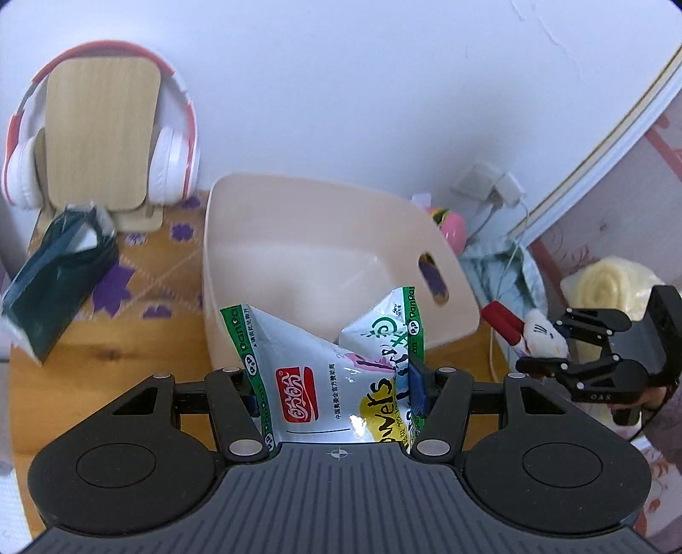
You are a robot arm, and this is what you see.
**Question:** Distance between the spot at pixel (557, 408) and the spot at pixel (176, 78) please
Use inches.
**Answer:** About 14.6 inches, straight-line.

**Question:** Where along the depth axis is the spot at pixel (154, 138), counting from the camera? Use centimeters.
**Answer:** It's about 27.2 centimeters away.

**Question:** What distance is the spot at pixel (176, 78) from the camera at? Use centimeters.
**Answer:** Depth: 23.8 centimeters.

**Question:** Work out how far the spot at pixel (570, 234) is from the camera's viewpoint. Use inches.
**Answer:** Estimated at 29.7 inches.

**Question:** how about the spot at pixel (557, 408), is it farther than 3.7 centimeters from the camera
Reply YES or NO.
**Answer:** YES

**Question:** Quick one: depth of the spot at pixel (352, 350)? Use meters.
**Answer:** It's about 0.127 meters away.

